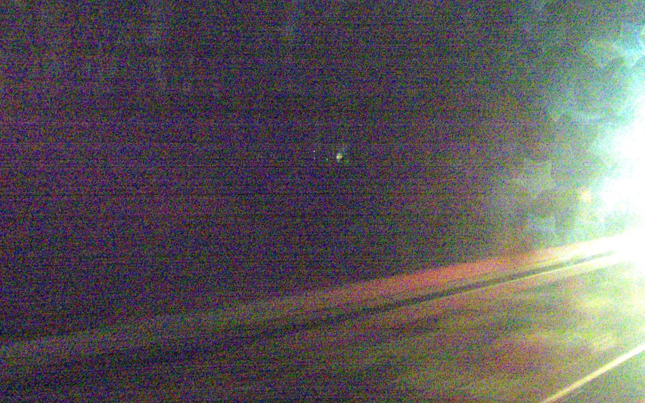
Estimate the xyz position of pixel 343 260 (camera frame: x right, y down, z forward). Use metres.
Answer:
(1.27, 3.15, 29.74)

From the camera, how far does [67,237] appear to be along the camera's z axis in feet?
19.4

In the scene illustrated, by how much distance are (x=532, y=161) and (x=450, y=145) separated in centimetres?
147

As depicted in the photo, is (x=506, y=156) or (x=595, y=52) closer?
(x=506, y=156)

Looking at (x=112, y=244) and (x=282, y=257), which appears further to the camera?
(x=282, y=257)

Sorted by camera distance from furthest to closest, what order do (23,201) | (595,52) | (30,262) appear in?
(595,52) > (30,262) > (23,201)

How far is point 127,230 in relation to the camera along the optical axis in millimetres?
5982

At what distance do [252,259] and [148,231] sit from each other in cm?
1220

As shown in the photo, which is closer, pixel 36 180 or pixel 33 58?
pixel 36 180

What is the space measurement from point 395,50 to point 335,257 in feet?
68.9

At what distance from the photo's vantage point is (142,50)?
5863 cm

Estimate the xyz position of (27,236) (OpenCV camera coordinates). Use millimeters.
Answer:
(-2943, 322, 5580)

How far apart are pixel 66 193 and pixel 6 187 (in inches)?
33.5

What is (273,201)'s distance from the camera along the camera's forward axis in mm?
15258

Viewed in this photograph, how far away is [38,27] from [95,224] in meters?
8.72

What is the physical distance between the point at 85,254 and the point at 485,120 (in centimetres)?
605

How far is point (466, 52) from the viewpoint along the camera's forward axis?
14.1m

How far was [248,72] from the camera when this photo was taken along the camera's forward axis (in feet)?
69.7

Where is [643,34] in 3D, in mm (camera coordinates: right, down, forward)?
(30606, -15166, 46289)

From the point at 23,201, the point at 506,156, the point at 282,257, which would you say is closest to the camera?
the point at 23,201

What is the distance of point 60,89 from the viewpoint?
1268cm

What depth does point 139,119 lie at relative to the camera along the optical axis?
48.4 feet

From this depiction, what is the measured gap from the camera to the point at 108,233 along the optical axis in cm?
589
